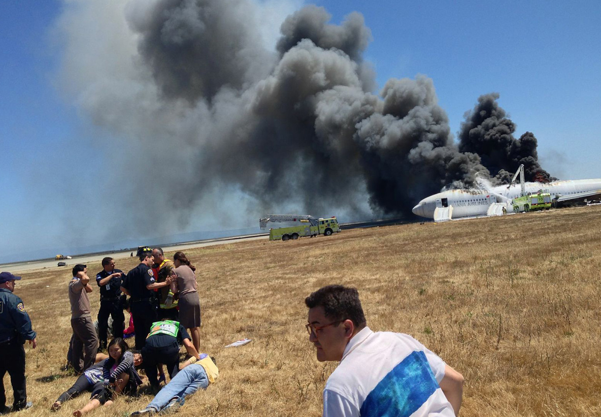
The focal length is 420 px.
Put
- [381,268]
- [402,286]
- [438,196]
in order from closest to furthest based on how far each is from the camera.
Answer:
[402,286] → [381,268] → [438,196]

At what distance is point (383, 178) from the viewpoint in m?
73.0

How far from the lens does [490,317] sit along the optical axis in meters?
7.49

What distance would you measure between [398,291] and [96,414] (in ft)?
24.5

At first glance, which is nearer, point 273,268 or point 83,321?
point 83,321

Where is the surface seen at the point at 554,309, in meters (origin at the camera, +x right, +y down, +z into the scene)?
(4.37, 1.74, 7.28)

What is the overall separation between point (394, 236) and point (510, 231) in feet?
29.0

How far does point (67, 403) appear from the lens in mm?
6213

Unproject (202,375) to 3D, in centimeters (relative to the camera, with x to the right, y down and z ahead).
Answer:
(-141, 241, 609)

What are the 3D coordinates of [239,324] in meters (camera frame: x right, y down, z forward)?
(-1.42, 2.72, 9.86)

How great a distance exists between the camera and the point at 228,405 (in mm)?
5297

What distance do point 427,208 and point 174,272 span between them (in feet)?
158

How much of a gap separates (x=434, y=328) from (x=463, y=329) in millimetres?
493

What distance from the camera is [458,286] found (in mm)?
10542

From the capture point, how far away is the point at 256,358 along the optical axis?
7114 millimetres

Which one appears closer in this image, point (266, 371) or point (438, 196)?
point (266, 371)

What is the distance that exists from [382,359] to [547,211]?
4563 centimetres

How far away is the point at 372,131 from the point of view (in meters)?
65.6

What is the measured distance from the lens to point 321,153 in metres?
77.3

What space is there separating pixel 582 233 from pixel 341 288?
66.1ft

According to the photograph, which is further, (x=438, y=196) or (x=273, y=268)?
(x=438, y=196)

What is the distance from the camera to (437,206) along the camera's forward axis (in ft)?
168

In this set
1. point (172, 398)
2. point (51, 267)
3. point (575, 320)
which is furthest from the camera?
point (51, 267)
